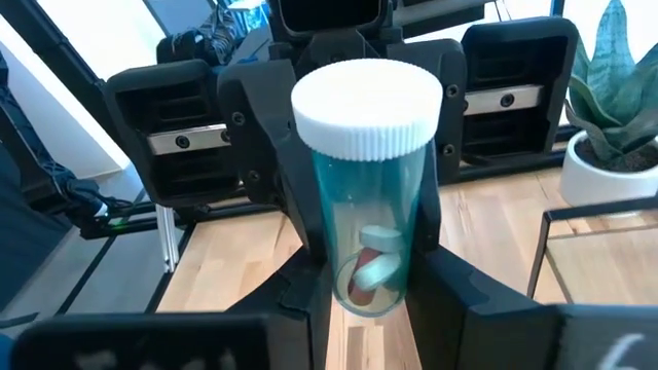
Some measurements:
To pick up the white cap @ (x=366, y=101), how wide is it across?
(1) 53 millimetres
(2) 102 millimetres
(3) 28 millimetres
3
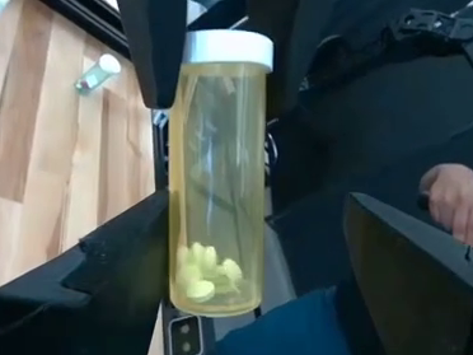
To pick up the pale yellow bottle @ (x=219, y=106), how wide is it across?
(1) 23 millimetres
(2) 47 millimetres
1
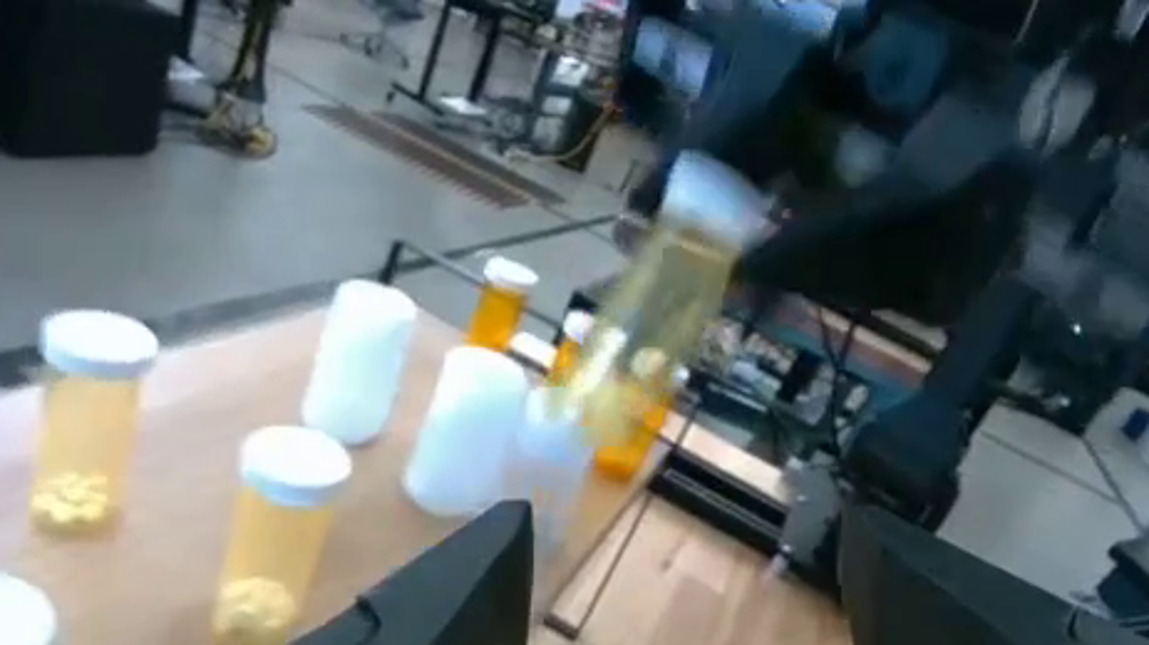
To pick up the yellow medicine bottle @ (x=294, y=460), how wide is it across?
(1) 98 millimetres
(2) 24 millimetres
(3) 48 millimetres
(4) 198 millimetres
2
